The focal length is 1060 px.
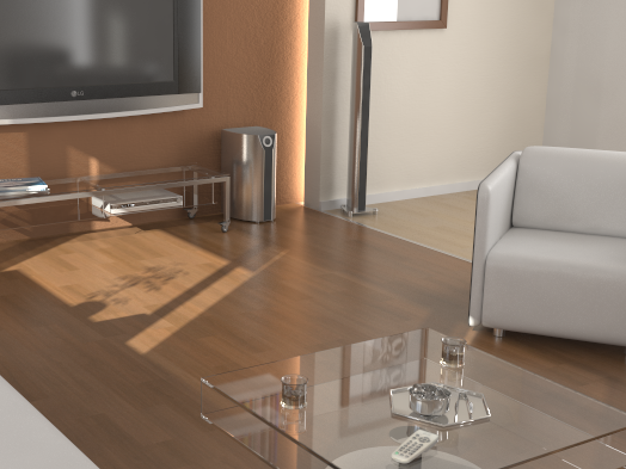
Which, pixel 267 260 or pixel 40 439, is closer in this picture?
pixel 40 439

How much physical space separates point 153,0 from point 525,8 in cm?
276

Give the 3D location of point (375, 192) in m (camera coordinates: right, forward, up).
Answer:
(0.41, 6.94, 0.27)

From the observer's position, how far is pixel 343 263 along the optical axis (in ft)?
18.2

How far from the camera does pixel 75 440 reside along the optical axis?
3392 mm

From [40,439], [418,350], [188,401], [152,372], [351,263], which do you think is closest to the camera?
[40,439]

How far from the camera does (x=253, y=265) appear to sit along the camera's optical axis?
5446mm

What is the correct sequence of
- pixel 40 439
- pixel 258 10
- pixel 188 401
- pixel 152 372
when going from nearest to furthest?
pixel 40 439 < pixel 188 401 < pixel 152 372 < pixel 258 10

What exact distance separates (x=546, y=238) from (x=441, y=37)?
2686mm

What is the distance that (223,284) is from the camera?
16.8 feet

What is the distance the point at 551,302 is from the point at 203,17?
115 inches

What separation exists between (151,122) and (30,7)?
999 millimetres

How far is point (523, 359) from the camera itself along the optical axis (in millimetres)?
4242

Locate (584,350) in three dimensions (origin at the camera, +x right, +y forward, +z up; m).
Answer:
(1.10, 4.37, -0.47)

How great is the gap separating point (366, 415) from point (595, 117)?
4920mm

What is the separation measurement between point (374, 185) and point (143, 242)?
1.76 metres

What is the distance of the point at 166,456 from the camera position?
10.9ft

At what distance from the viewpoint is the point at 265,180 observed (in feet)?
20.6

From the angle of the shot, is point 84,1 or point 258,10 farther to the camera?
point 258,10

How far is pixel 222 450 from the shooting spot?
3.36m

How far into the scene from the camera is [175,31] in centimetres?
601

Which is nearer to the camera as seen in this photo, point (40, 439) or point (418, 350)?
point (40, 439)

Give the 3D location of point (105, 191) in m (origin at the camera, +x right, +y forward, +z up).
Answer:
(-1.10, 5.59, 0.23)
